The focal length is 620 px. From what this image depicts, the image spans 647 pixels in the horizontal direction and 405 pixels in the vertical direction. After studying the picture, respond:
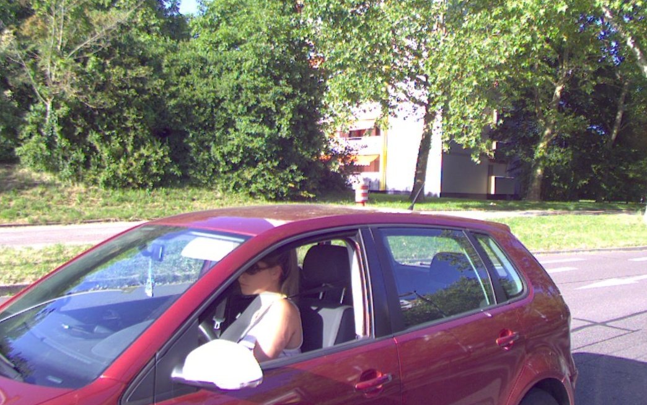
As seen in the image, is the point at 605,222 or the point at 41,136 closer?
the point at 41,136

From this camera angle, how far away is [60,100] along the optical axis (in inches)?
752

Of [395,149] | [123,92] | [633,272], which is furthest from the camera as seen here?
[395,149]

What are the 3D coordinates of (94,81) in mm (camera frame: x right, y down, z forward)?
(-7449, -3770, 19729)

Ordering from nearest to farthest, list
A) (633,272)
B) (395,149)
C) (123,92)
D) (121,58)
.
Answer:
1. (633,272)
2. (123,92)
3. (121,58)
4. (395,149)

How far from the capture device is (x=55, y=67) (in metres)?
19.1

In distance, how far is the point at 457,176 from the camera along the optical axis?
46.6 meters

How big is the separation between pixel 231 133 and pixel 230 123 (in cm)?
43

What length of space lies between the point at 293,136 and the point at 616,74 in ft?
94.6

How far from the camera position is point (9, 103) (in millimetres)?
18992

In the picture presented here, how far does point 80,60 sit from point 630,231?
18899mm

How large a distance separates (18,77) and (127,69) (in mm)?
3500

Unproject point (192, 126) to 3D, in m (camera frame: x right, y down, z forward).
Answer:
(-4.76, -2.67, 22.12)

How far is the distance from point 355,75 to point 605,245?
957cm

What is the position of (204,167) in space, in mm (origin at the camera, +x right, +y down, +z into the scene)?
(-4291, -1221, 21901)

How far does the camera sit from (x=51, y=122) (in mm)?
19033

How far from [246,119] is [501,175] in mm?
33151

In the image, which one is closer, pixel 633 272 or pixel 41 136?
pixel 633 272

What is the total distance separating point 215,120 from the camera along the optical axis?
22242mm

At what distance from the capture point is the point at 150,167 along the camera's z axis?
20.3m

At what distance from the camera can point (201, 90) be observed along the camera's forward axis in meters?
22.1

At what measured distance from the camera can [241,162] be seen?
899 inches

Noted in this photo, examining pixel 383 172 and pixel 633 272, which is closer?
pixel 633 272
